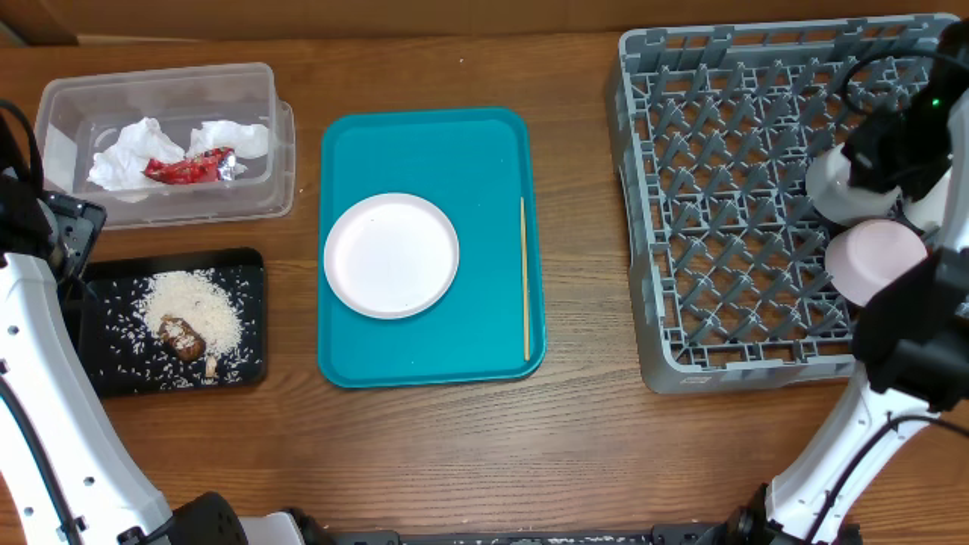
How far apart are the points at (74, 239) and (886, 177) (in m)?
0.805
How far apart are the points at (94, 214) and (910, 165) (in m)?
0.791
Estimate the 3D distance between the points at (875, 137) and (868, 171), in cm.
3.8
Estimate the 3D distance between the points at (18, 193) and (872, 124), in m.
0.788
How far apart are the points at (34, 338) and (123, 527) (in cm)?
11.5
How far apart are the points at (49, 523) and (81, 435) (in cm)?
4.7
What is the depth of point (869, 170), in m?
0.754
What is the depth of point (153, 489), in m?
0.413
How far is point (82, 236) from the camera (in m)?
0.567
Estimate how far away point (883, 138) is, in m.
0.734
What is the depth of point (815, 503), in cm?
64.2
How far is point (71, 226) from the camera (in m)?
0.565
